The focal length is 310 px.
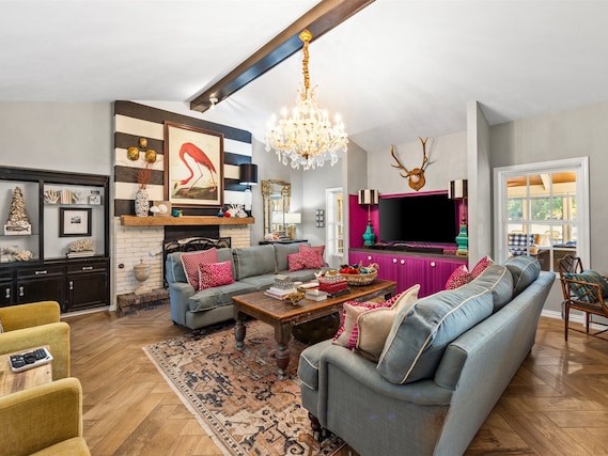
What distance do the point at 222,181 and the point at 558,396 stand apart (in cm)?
557

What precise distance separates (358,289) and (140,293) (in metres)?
3.48

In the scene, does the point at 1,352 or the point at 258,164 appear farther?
the point at 258,164

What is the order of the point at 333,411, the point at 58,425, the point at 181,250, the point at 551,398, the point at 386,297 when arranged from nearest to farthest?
the point at 58,425 < the point at 333,411 < the point at 551,398 < the point at 386,297 < the point at 181,250

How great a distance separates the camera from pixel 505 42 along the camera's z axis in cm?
291

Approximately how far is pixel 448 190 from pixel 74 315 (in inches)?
227

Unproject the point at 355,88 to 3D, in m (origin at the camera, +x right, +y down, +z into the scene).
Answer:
(0.72, -1.95, 4.33)

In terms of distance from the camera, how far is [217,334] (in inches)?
139

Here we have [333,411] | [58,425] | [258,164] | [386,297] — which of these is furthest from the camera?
[258,164]

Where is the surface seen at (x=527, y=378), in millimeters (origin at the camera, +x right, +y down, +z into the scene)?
(1829, 1233, 2499)

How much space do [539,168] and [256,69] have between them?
3.91m

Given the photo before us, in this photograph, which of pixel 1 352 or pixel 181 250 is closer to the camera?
pixel 1 352

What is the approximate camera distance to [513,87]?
3.54 meters

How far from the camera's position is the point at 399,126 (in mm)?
4960

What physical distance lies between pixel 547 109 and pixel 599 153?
777 mm

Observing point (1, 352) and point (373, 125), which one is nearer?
point (1, 352)

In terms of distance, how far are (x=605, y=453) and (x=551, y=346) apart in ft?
5.23

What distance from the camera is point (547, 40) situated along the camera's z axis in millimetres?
2784

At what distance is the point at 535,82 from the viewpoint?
3383mm

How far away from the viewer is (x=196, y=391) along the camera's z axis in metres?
2.41

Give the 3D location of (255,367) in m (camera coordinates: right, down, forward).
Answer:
(-0.42, 1.22, 2.74)

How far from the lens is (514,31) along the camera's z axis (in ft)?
9.08

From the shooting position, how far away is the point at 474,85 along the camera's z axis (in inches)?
145
